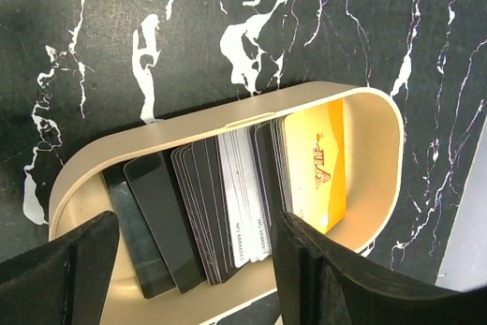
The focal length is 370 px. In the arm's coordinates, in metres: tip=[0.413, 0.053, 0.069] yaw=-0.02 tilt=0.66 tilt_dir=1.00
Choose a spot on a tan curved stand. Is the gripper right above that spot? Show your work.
Tan curved stand: at (137, 322)
Where the gripper would land: (168, 187)
Offset right in the image ~ -0.021 m
Offset up in the image ~ -0.068 m
Image right, in the arm's axes = (cos(yaw), sin(yaw)) = (cos(-0.02), sin(-0.02)) = (1.000, -0.020)
Image up, in the arm's axes = (-sin(yaw), cos(yaw)) = (0.020, 1.000)
Move = offset right * image right + offset up * image up = -0.021 * (1.000, -0.020) + (-0.068) * (0.020, 1.000) = (-0.022, -0.068) m
Goal = tip + move = (0.413, 0.053) + (-0.022, -0.068) = (0.391, -0.015) m
Length of the move = sqrt((-0.022)**2 + (-0.068)**2) = 0.071 m
Lined up (within 0.02 m)? 0.071 >= 0.02, so no
